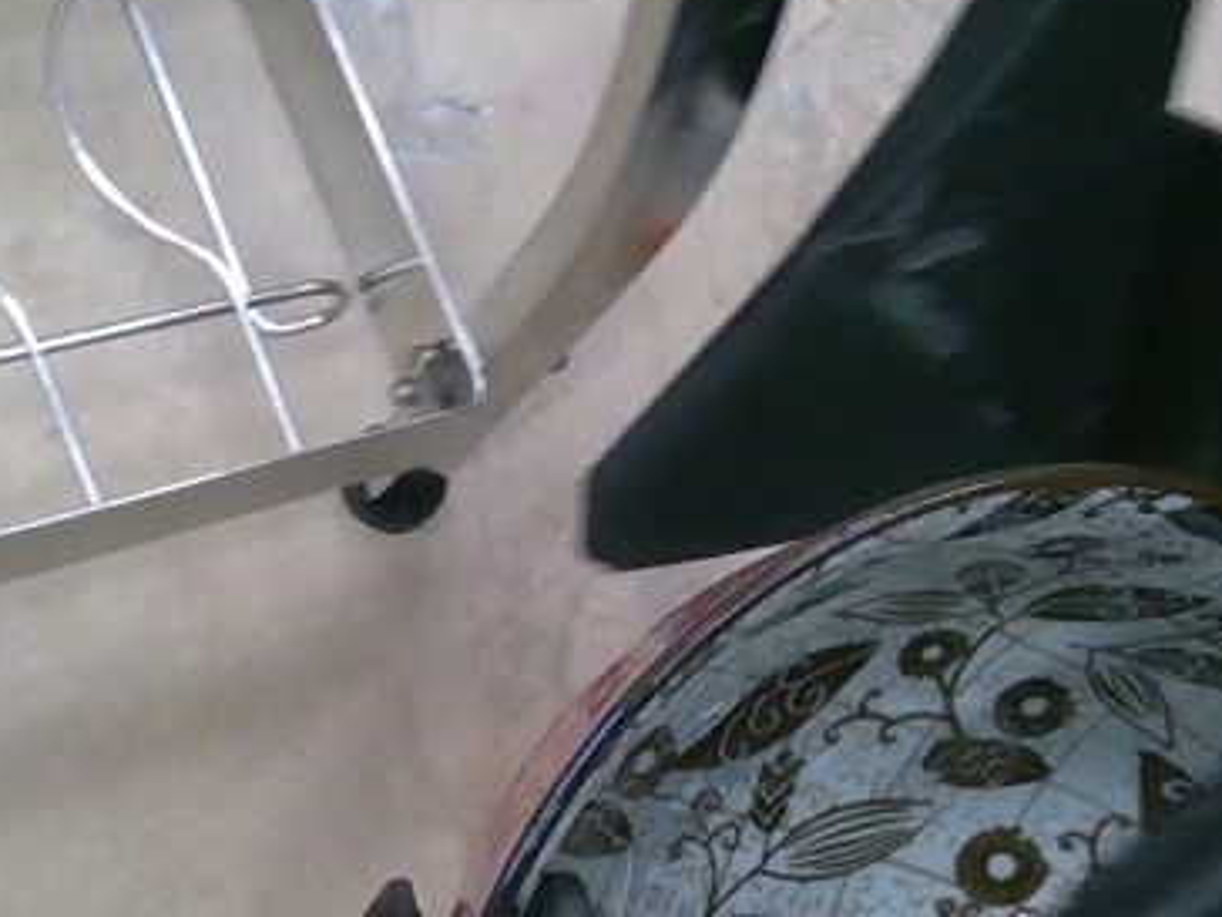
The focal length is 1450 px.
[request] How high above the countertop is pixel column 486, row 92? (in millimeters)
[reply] 0
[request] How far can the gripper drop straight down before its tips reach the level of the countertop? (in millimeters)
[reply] 151
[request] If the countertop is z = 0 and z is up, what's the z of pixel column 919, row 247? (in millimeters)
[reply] 163
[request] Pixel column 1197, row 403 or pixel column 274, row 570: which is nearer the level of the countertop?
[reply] pixel column 274, row 570
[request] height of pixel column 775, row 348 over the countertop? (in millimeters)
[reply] 153
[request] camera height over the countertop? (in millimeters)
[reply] 291
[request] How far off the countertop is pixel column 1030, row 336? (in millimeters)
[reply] 157
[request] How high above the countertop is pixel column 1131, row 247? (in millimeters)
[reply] 166
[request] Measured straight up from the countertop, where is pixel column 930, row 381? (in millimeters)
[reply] 152
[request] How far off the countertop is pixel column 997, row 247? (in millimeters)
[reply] 164
